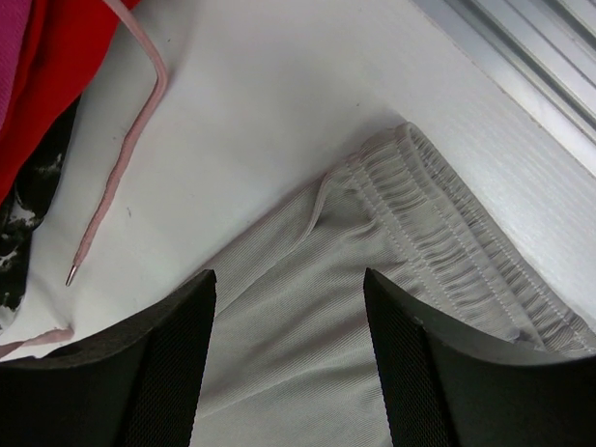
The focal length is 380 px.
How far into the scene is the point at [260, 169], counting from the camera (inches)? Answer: 8.0 in
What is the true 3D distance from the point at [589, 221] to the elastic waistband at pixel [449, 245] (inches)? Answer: 2.7 in
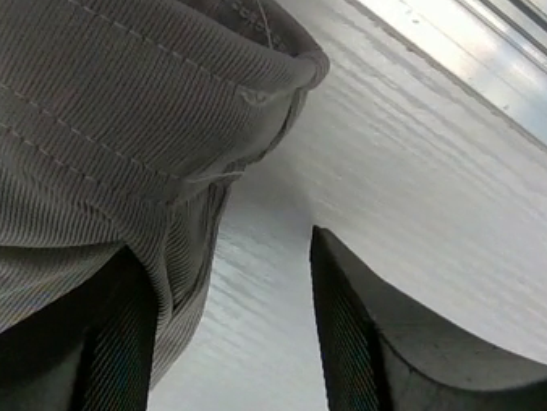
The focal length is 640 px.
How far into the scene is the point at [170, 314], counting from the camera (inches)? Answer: 5.7 in
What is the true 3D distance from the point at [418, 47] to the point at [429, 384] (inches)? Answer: 3.8 in
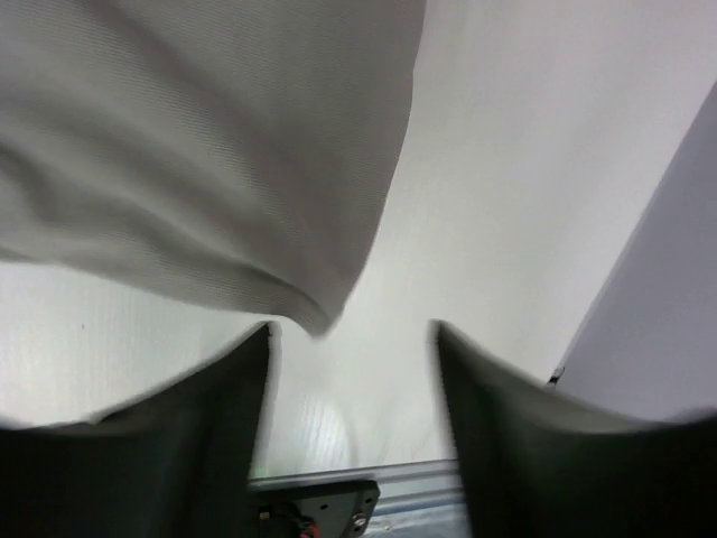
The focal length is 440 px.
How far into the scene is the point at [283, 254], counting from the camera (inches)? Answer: 9.5 in
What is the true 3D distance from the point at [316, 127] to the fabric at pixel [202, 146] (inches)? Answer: 2.2 in
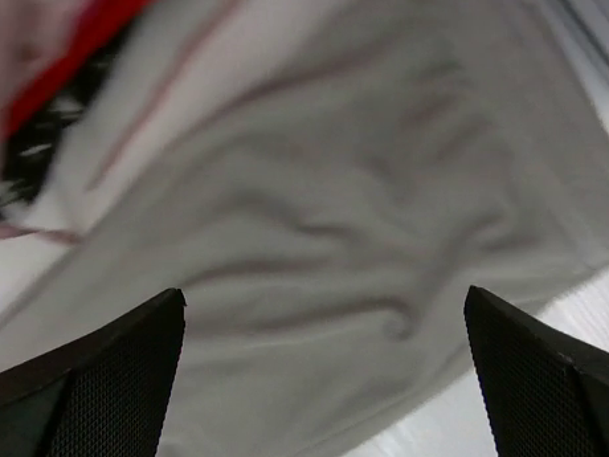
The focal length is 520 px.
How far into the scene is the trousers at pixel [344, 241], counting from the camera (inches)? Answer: 10.9 in
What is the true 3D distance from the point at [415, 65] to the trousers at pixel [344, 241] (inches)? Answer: 3.8 in
